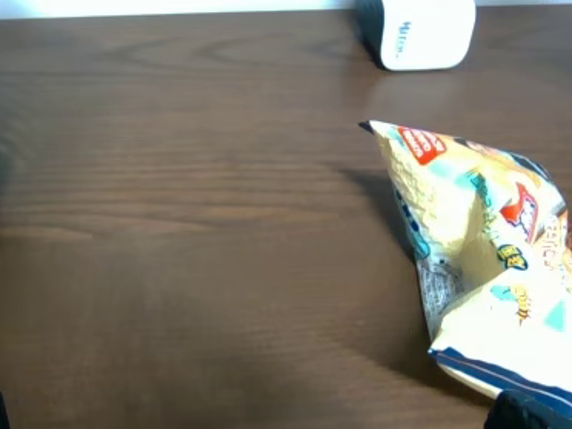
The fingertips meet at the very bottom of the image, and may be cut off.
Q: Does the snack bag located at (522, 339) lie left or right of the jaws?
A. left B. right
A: B. right
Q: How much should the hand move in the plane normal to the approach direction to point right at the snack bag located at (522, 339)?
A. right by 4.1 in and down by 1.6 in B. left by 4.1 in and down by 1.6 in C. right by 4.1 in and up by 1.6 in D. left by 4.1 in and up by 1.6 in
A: A. right by 4.1 in and down by 1.6 in
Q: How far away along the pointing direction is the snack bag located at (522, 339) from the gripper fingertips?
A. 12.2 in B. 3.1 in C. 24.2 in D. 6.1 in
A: B. 3.1 in
